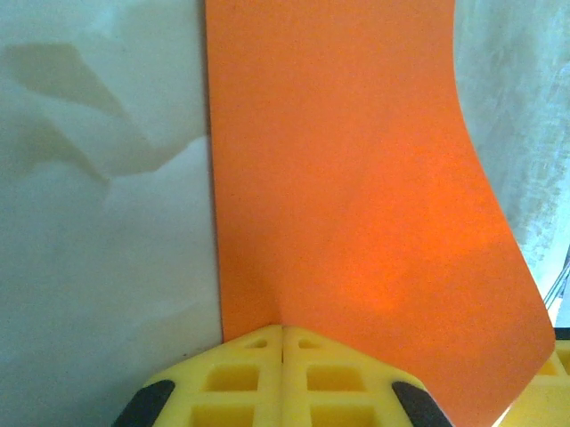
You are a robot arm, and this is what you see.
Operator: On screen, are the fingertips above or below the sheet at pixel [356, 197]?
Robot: below
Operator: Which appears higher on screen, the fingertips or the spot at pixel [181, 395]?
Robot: the fingertips
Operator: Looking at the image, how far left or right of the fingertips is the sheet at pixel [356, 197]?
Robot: 2.1 centimeters to the right
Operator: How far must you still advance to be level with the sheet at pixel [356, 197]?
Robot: approximately 2.2 centimeters
